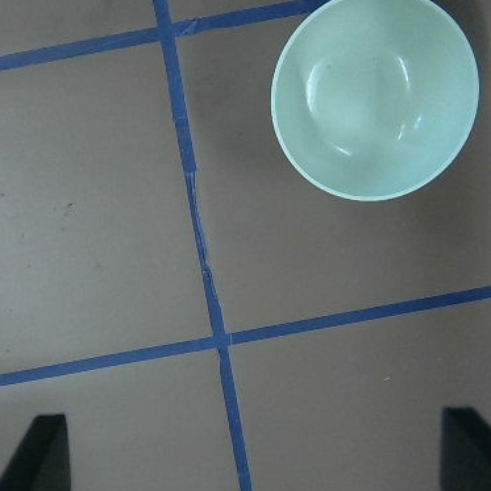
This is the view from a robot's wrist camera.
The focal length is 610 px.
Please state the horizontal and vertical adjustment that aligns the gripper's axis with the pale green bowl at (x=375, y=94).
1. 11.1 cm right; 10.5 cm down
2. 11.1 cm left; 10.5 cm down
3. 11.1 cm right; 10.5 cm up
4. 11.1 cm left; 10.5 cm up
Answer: 3
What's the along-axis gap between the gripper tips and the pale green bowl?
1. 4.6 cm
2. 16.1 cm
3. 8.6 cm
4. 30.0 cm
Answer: 4
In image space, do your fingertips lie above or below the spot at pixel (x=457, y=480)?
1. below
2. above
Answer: 2
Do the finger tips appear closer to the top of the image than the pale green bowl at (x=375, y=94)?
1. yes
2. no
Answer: 2
